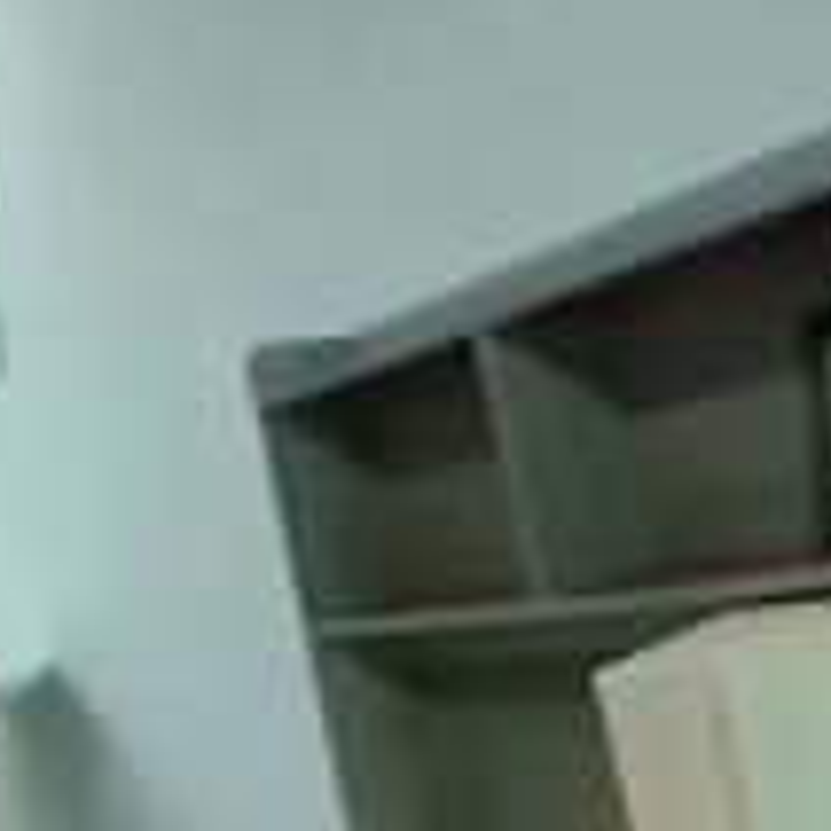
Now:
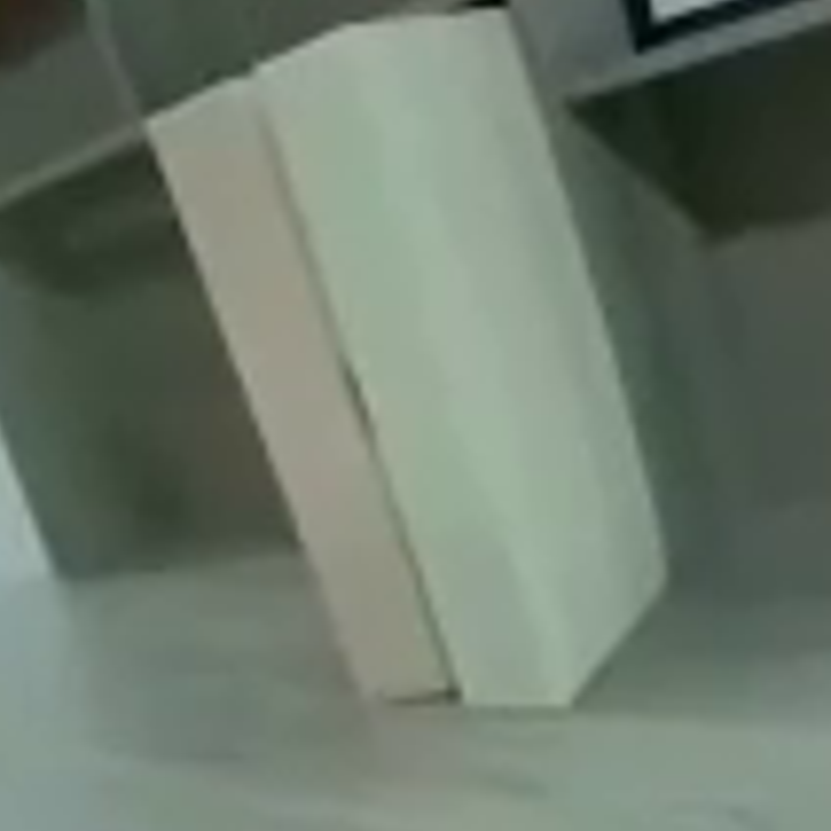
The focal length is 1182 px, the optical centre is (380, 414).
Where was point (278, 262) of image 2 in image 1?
[713, 830]
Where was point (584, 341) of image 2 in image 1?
out of view
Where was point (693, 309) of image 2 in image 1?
out of view
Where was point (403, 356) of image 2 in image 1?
out of view
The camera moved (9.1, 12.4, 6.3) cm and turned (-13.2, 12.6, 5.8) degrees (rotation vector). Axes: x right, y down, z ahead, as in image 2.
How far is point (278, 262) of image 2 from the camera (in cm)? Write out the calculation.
Same point in image 1: (713, 830)
Lens distortion: too large to triangulate
Estimated depth: about 52.1 cm
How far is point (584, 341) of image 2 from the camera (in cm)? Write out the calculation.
Same point in image 1: out of view, so can't triangulate
Estimated depth: about 55.4 cm
